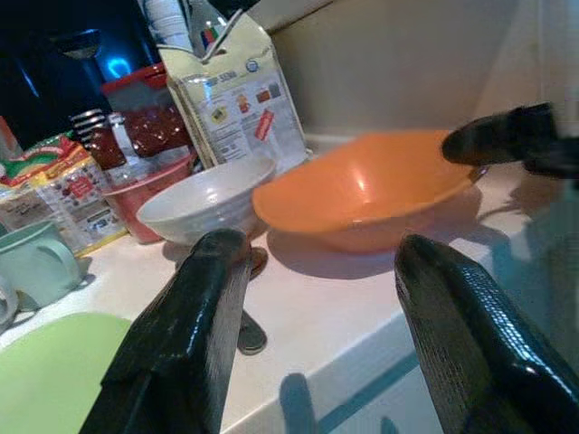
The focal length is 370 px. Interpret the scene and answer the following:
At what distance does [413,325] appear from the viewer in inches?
3.77

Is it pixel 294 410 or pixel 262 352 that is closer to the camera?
pixel 294 410

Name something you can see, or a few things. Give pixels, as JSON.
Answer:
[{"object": "green plate", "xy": [50, 371]}]

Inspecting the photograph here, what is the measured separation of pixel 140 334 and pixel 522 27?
305 millimetres

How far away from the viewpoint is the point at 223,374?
0.08 m

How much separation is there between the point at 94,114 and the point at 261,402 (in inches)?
21.74

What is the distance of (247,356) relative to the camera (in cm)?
23.4

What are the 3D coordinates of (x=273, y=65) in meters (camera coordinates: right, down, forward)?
(-0.028, -0.208, 0.500)

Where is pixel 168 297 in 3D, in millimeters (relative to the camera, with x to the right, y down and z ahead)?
(-23, 15, 69)

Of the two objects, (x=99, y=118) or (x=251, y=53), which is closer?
(x=251, y=53)

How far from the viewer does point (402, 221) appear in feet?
0.76

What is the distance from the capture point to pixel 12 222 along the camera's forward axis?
474 millimetres

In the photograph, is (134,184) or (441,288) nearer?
(441,288)

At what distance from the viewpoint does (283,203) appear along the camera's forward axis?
33.6 cm

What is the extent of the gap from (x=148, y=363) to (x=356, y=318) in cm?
19.3

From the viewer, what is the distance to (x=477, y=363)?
6.1 centimetres

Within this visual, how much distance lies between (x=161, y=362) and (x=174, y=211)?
388mm

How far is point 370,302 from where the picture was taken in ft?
0.80
